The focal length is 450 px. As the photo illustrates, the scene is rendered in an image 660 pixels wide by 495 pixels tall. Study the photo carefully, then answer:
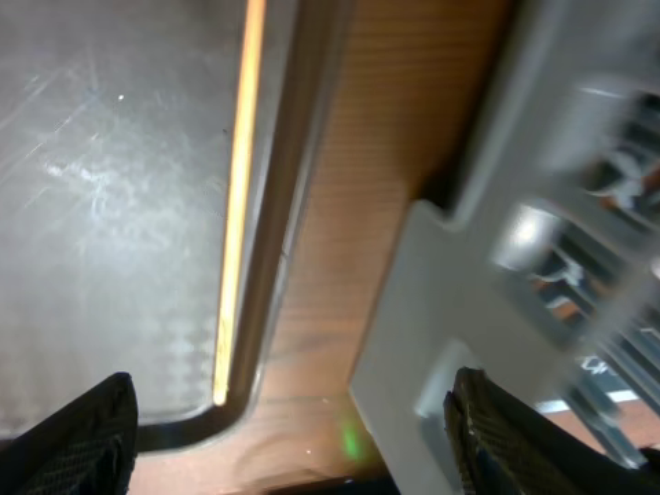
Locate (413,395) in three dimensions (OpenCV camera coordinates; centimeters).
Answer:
(4.1, 7.3, 22.7)

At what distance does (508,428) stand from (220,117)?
13.6 cm

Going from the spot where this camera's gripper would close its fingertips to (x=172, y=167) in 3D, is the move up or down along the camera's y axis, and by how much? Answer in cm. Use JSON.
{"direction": "up", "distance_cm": 6.6}

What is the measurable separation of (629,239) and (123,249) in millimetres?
178

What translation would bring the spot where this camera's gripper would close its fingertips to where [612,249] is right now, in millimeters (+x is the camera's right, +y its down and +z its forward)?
(89, -34, 39)

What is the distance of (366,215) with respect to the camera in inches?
8.40

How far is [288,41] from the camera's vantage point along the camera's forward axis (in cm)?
15.4

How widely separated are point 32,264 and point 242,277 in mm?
91

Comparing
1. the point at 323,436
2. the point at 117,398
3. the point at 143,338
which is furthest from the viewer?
the point at 323,436

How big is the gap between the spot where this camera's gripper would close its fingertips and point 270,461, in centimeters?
27.0

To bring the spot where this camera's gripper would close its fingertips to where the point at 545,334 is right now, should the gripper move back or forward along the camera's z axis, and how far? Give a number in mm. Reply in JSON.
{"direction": "forward", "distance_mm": 59}

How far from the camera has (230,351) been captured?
0.242m

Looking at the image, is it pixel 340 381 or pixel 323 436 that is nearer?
pixel 340 381

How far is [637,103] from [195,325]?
7.67 inches

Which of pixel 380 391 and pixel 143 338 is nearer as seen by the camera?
pixel 143 338

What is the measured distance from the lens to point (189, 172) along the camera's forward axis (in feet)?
0.563

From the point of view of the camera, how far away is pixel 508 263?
6.68 inches

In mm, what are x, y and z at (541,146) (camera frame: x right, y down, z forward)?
(68, -33, 151)

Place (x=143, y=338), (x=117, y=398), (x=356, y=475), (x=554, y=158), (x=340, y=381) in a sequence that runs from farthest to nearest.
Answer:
(x=356, y=475) → (x=340, y=381) → (x=143, y=338) → (x=554, y=158) → (x=117, y=398)

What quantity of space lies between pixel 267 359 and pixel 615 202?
185 mm

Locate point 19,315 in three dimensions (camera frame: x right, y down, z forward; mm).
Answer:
(-139, 31, 186)

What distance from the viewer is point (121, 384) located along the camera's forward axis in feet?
0.275

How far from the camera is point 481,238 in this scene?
0.176m

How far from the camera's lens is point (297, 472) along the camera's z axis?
0.354 m

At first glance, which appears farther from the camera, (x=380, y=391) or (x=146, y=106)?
(x=380, y=391)

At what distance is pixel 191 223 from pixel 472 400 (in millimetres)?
137

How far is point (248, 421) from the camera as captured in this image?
0.951 ft
